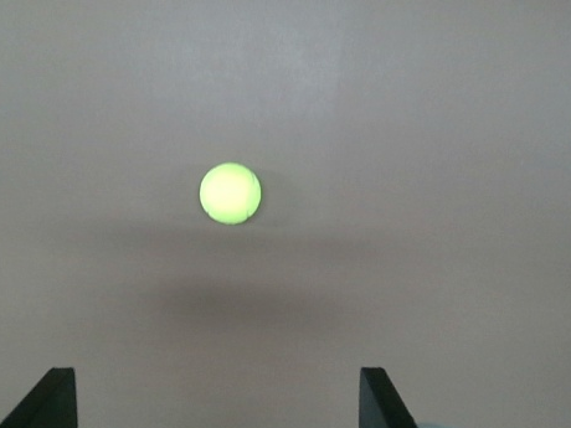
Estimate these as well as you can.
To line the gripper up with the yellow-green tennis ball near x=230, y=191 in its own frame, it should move 1 cm left and 3 cm up.
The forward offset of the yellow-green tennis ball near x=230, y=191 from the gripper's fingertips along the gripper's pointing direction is 35 cm.
